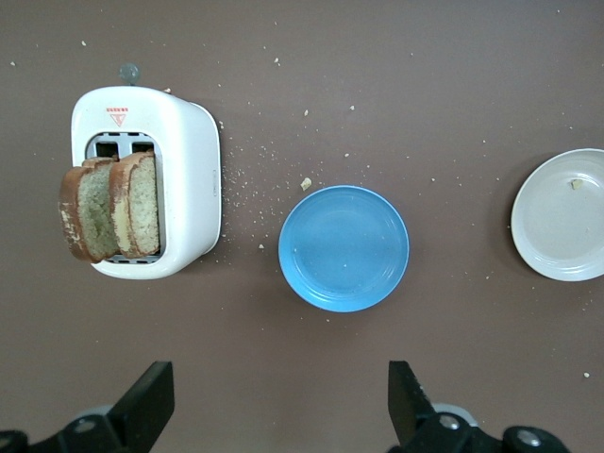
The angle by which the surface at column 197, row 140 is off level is 89°.
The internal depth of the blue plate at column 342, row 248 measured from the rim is 0.7 inches.
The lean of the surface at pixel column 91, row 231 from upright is 1°.
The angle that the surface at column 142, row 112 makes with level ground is 5°.
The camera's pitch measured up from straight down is 10°.
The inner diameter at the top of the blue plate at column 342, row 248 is 7.3 inches.
